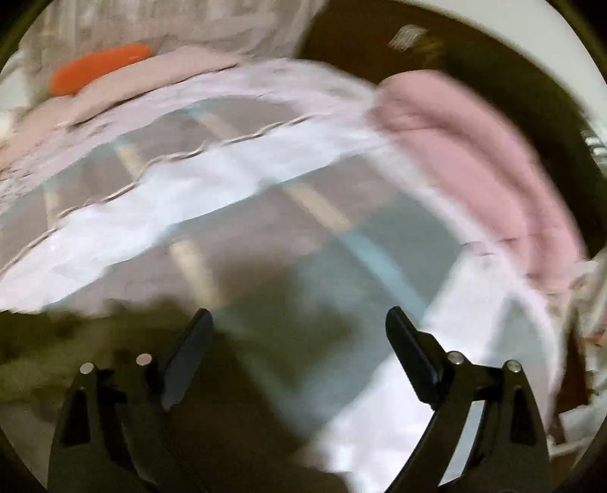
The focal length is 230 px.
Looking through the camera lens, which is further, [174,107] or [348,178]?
[174,107]

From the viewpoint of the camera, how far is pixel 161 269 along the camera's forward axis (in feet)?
0.72

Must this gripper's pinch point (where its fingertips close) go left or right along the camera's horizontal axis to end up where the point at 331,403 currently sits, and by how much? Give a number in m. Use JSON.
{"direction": "right", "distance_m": 0.027}

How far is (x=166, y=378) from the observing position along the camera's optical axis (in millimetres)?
62

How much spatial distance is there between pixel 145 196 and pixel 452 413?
0.38 m

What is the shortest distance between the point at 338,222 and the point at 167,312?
0.23 meters

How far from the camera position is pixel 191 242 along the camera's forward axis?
0.25 metres

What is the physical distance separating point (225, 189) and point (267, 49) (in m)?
1.17

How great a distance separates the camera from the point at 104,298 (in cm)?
18.2

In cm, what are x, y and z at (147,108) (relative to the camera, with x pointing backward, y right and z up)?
(-50.3, -46.4, 42.1)

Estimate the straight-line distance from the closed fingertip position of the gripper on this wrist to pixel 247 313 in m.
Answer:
0.10

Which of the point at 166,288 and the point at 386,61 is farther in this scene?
the point at 386,61

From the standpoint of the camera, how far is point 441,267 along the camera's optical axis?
0.30 m

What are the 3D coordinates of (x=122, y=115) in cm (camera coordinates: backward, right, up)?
(-47.7, -55.2, 40.8)

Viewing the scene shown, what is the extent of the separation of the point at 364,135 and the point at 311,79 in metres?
0.61

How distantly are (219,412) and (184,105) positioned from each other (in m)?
0.70

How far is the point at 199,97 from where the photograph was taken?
56.5 centimetres

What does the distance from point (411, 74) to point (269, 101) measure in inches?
15.76

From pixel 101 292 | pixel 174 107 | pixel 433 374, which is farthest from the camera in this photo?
pixel 174 107

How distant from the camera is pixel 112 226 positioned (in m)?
0.24

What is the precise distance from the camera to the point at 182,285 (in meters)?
0.22

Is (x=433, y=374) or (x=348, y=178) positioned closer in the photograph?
(x=433, y=374)

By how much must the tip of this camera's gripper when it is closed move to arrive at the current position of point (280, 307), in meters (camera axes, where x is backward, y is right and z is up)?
(-0.096, -0.020, -0.023)

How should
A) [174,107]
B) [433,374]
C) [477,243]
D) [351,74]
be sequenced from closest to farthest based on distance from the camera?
[433,374], [477,243], [174,107], [351,74]

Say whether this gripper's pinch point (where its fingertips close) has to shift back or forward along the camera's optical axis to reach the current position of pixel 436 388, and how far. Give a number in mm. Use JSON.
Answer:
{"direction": "back", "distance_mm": 68}

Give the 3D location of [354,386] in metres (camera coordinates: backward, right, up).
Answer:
(-0.186, 0.050, -0.130)

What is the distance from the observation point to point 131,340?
0.550 feet
